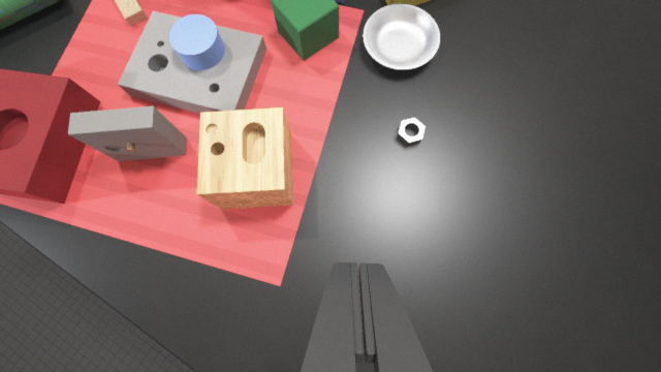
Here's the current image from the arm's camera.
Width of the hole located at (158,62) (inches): 0.9
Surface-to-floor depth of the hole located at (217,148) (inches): 0.8
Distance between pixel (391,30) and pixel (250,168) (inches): 9.8
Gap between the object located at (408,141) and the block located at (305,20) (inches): 5.2
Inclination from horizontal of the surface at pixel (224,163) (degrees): 0
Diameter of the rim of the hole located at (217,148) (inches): 0.5
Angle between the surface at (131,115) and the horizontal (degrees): 0
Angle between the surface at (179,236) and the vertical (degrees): 90
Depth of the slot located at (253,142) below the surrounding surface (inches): 0.7
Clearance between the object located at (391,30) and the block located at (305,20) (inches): 1.1
